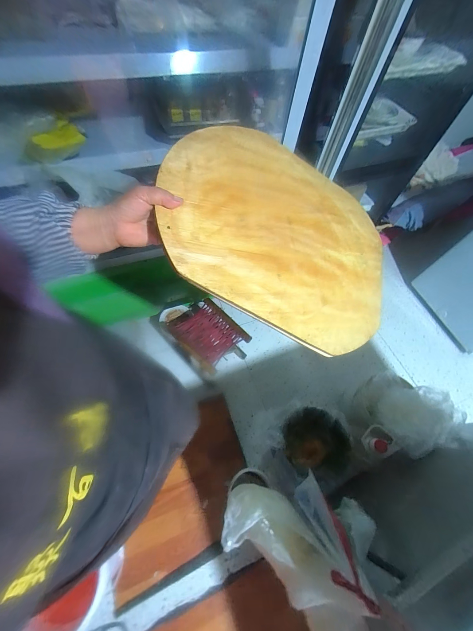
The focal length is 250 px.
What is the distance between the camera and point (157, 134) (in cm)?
74.8

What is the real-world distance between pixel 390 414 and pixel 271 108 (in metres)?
1.01

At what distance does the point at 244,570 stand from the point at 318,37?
133.6cm

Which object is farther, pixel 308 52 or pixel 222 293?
pixel 308 52

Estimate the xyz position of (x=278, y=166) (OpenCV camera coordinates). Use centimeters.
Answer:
(7.2, -26.0, 42.1)

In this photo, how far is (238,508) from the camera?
1.947 feet

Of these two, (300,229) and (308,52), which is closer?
(300,229)

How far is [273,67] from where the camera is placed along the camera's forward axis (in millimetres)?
604

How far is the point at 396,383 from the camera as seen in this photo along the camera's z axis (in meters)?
0.87

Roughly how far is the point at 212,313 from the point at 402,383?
2.394 ft

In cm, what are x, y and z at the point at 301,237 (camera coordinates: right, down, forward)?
(10.2, -12.5, 38.7)

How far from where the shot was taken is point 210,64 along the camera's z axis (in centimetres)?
64.6

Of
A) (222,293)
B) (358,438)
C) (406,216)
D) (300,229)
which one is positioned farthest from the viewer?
(406,216)

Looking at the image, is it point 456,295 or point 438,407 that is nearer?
point 438,407

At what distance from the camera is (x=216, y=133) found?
384mm

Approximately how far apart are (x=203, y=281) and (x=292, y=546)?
56.6 cm

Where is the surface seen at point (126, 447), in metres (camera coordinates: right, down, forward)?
(-0.132, 0.157, 0.303)

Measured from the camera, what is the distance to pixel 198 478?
2.990ft

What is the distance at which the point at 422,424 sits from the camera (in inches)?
29.59

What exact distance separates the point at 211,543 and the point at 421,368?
104.5 cm

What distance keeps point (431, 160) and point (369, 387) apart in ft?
3.73

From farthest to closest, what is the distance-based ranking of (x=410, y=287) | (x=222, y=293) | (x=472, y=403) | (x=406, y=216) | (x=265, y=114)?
(x=410, y=287)
(x=406, y=216)
(x=472, y=403)
(x=265, y=114)
(x=222, y=293)

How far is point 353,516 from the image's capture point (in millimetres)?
514
